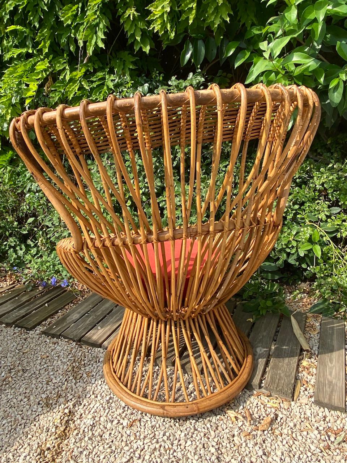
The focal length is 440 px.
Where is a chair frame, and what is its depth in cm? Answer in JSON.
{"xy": [130, 234], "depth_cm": 125.1}
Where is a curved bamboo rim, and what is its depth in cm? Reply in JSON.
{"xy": [156, 102], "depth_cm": 105.7}
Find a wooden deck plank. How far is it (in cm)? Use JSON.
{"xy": [285, 359], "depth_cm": 170.7}
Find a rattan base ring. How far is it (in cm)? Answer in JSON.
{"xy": [170, 386], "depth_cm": 161.8}
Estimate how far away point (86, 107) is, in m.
1.06
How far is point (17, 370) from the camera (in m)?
1.80
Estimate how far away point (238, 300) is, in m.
2.15
